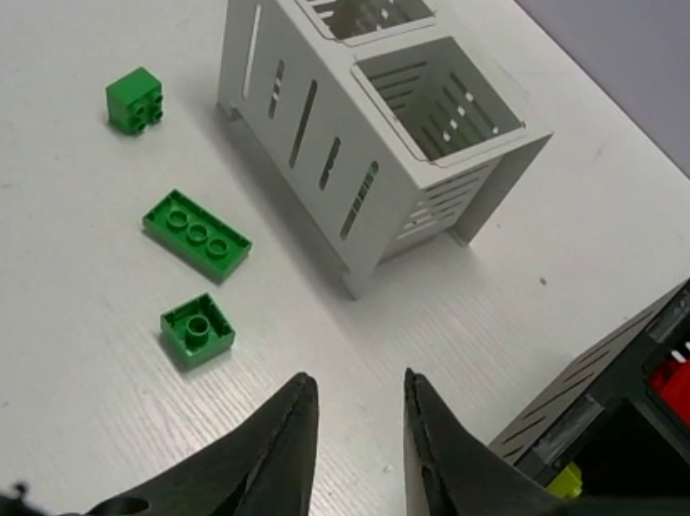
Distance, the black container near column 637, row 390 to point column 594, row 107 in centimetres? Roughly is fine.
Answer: 38
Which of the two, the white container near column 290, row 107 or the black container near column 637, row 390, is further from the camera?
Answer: white container
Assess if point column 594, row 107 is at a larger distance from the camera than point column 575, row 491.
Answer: Yes
